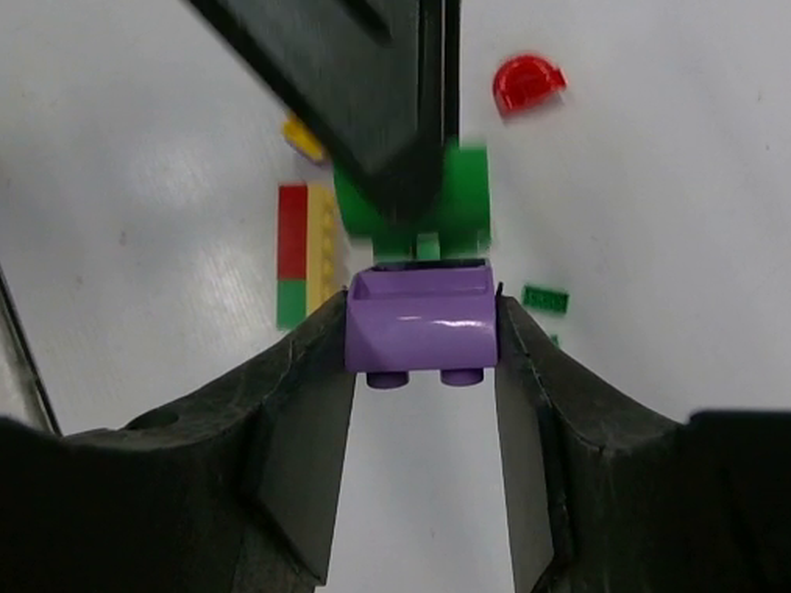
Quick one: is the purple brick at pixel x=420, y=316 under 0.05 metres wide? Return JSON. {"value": true}
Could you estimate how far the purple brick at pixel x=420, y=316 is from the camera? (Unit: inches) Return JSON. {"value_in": 5.0}
